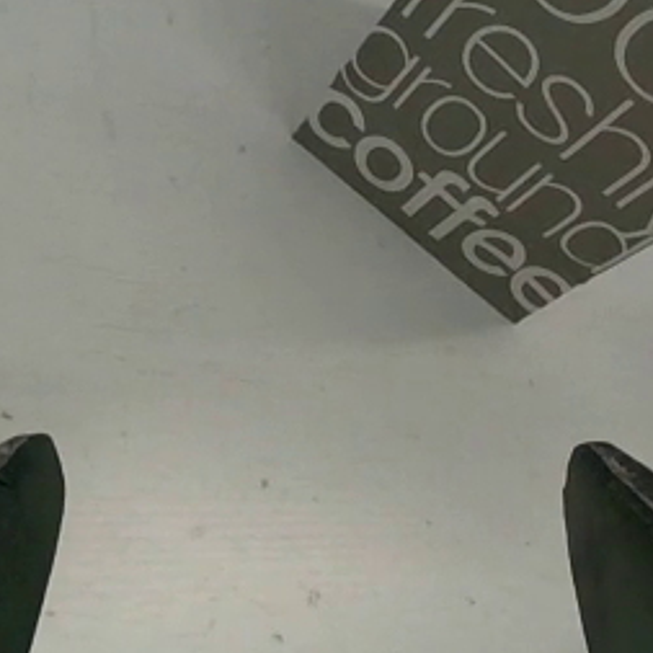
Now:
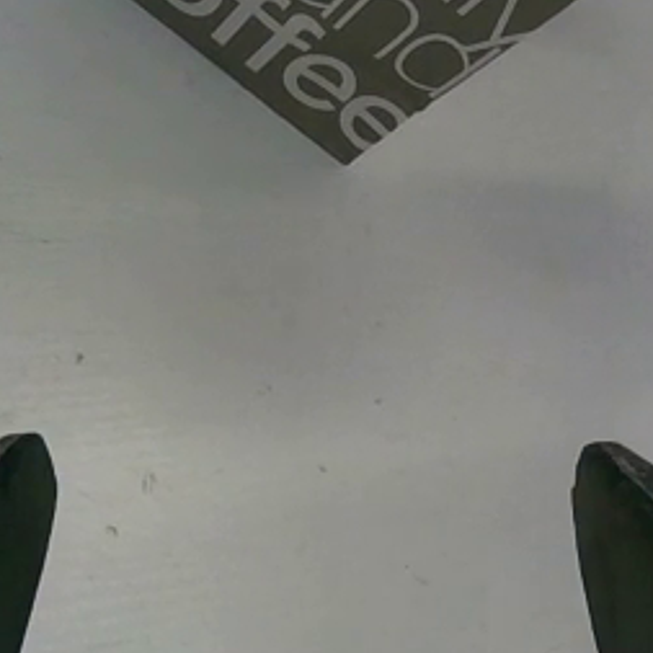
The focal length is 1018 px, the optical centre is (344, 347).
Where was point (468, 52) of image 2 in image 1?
[626, 238]
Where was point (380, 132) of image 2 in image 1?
[546, 298]
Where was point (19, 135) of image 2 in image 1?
[232, 289]
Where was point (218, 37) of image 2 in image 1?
[406, 209]
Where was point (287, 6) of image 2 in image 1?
[467, 189]
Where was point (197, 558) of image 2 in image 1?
out of view
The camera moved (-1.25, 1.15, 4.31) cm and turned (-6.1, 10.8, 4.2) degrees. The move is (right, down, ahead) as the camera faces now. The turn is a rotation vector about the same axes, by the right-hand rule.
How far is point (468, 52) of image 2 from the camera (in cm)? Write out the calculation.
Same point in image 1: (626, 238)
Lens distortion: small
Without the rotation = (626, 238) rotated by (6.1, -10.8, -4.2) degrees = (418, 119)
Disparity in y = 119 − 52 = 67 px
Pixels from centre = 119 − 347 = -228 px
Depth = (focal length × move down − pixels from centre × move ahead) / disparity = (1018 × 1.15 − (-228) × 4.31) / 67 = (1170.7 − (-982.68)) / 67 = 2153.38 / 67 = 32.1 cm
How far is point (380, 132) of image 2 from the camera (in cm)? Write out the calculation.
Same point in image 1: (546, 298)
Lens distortion: small
Without the rotation = (546, 298) rotated by (6.1, -10.8, -4.2) degrees = (345, 183)
Disparity in y = 183 − 132 = 51 px
Pixels from centre = 183 − 347 = -164 px
Depth = (focal length × move down − pixels from centre × move ahead) / disparity = (1018 × 1.15 − (-164) × 4.31) / 51 = (1170.7 − (-706.84)) / 51 = 1877.54 / 51 = 36.8 cm
